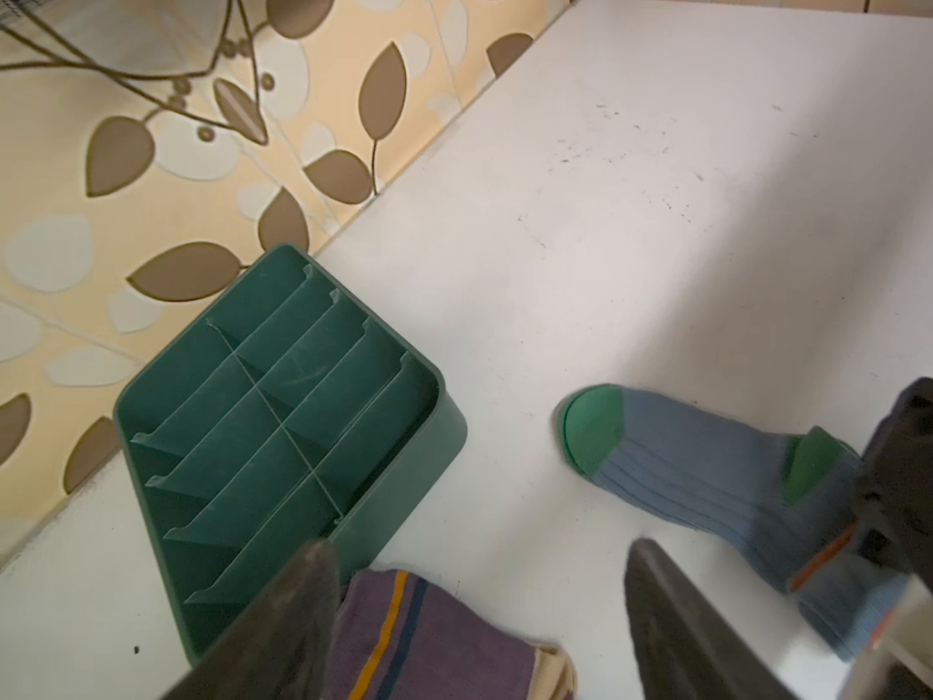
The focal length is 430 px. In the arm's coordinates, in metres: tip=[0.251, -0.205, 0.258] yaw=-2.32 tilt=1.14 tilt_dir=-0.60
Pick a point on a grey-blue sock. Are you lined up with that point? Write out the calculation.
Grey-blue sock: pixel (700, 468)
Going straight down, the gripper lands at: (593, 632)
Offset right in the picture ≈ 0.092 m
Offset up in the picture ≈ 0.088 m
Picture right, in the arm's axes = (cos(yaw), sin(yaw)) = (cos(-2.32), sin(-2.32)) = (-0.681, -0.732)
Picture up, in the arm's axes = (-sin(yaw), cos(yaw)) = (0.732, -0.681)
Move = offset right × picture right + offset up × picture up = 0.092 × (-0.681, -0.732) + 0.088 × (0.732, -0.681) = (0.002, -0.127) m
Goal = tip + move = (0.251, -0.205) + (0.002, -0.127) = (0.253, -0.332) m
Distance to move = √(0.002² + (-0.127)²) = 0.127 m
Lined up (within 0.02 m)? 0.127 ≥ 0.02, so no
